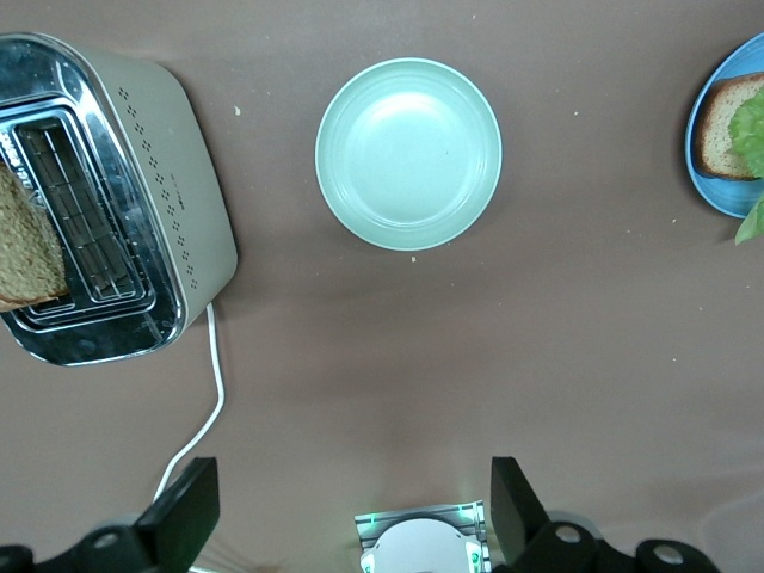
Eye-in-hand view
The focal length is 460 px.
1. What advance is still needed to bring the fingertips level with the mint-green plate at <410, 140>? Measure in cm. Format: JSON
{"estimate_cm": 35.6}
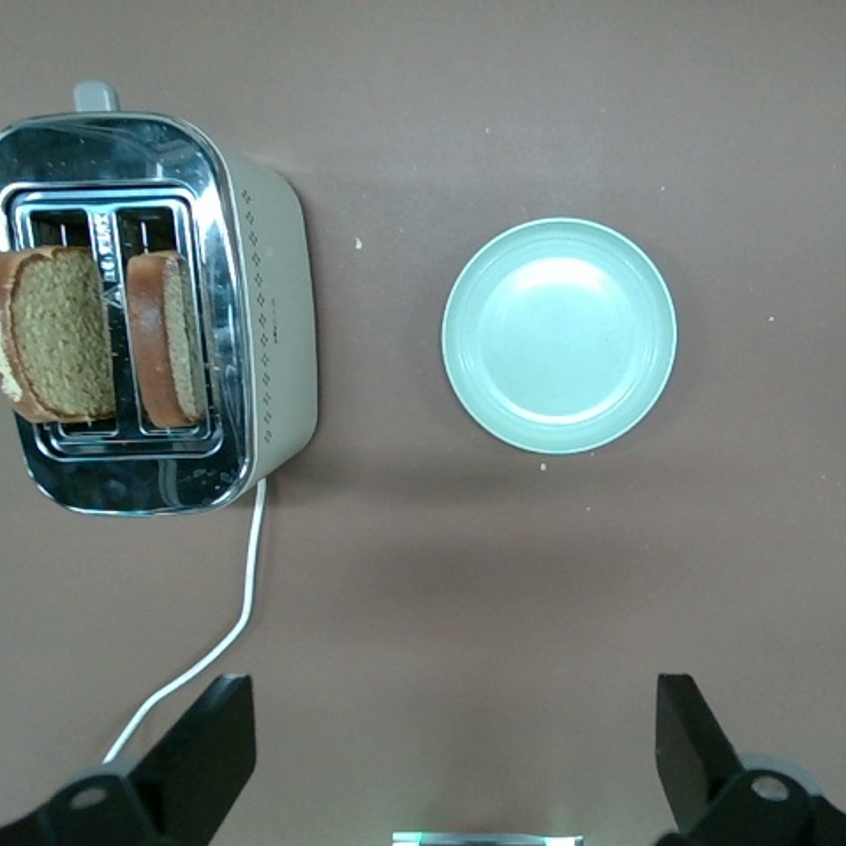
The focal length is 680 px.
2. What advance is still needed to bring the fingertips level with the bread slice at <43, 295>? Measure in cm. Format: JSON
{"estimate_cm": 24.2}
